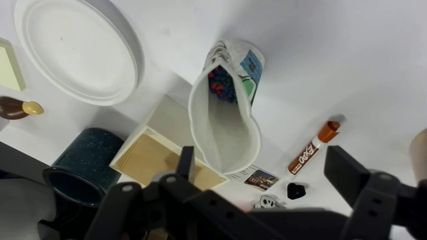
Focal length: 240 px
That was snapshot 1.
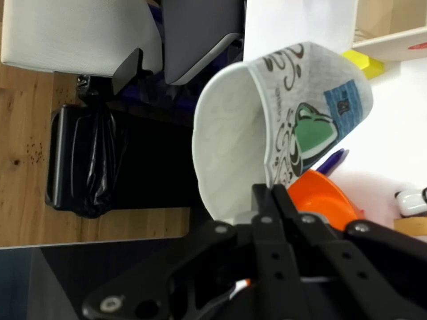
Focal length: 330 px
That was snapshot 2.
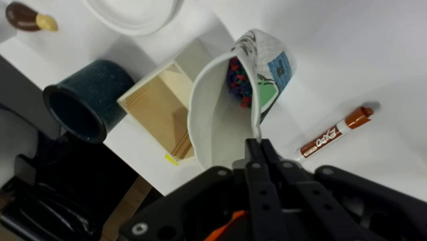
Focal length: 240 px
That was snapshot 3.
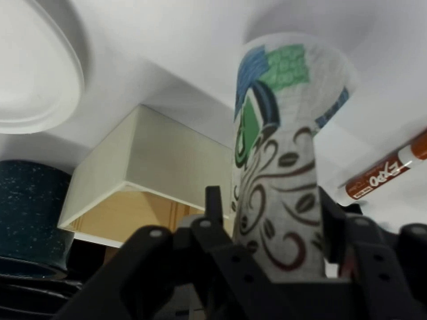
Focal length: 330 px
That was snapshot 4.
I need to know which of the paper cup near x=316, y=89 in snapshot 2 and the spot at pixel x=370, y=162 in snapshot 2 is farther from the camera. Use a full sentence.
Looking at the paper cup near x=316, y=89 in snapshot 2 and the spot at pixel x=370, y=162 in snapshot 2, the one further back is the spot at pixel x=370, y=162 in snapshot 2.
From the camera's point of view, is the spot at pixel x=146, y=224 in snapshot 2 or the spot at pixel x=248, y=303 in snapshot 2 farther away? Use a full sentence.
Between the spot at pixel x=248, y=303 in snapshot 2 and the spot at pixel x=146, y=224 in snapshot 2, the more distant from the lens is the spot at pixel x=146, y=224 in snapshot 2.
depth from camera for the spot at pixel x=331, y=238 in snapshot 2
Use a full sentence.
The z-distance from the camera to the spot at pixel x=331, y=238 in snapshot 2 is 112 millimetres.
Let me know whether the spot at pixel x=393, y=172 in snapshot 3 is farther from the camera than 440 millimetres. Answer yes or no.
no
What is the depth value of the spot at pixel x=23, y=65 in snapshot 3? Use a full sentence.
The camera sees the spot at pixel x=23, y=65 in snapshot 3 at a depth of 487 millimetres.
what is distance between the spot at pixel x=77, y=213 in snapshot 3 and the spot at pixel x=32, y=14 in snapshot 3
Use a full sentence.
Measured in 3D, the distance from the spot at pixel x=77, y=213 in snapshot 3 to the spot at pixel x=32, y=14 in snapshot 3 is 1309 millimetres.
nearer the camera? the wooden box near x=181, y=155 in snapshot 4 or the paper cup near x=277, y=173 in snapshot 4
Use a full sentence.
Comparing the wooden box near x=181, y=155 in snapshot 4 and the paper cup near x=277, y=173 in snapshot 4, the smaller distance from the camera belongs to the paper cup.
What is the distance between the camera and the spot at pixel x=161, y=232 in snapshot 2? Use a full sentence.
Relative to the camera, the spot at pixel x=161, y=232 in snapshot 2 sits at a depth of 1878 millimetres.
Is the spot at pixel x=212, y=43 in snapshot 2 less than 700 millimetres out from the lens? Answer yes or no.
no
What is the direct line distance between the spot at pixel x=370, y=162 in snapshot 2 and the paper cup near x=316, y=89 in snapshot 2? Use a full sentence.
The 3D distance between the spot at pixel x=370, y=162 in snapshot 2 and the paper cup near x=316, y=89 in snapshot 2 comes to 209 millimetres.
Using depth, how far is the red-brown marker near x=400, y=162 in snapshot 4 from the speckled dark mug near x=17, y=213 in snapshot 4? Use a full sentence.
The direct distance between the red-brown marker near x=400, y=162 in snapshot 4 and the speckled dark mug near x=17, y=213 in snapshot 4 works out to 327 millimetres.
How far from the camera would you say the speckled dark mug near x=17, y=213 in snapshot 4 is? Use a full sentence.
The speckled dark mug near x=17, y=213 in snapshot 4 is at a depth of 288 millimetres.
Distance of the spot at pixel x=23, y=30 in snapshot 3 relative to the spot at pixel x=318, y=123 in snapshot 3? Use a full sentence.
The vector from the spot at pixel x=318, y=123 in snapshot 3 to the spot at pixel x=23, y=30 in snapshot 3 has a length of 475 millimetres.
